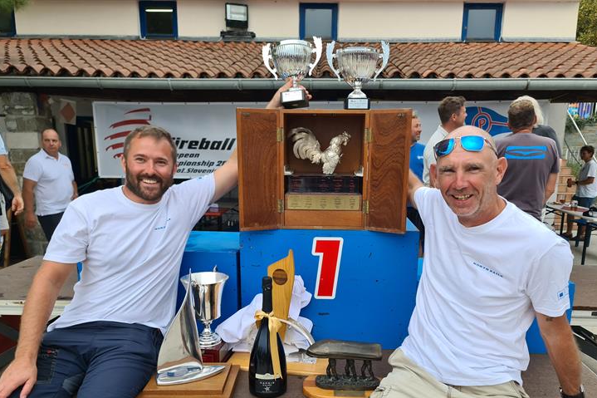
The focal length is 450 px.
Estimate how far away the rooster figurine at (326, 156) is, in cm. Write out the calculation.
Edge pixels: (289, 137), (351, 137)
Real size ≈ 36.9 cm
Size in the image = 351 - 289 = 62 px
Depth = focal length * real size / size in the image = 450 * 36.9 / 62 = 267.8 cm
